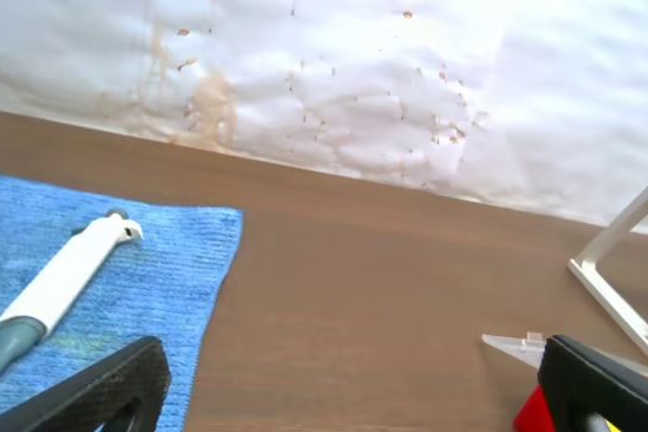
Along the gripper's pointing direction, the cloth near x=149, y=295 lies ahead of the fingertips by 17.6 cm.
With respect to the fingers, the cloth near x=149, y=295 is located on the left.
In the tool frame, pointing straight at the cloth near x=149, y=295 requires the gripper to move down.
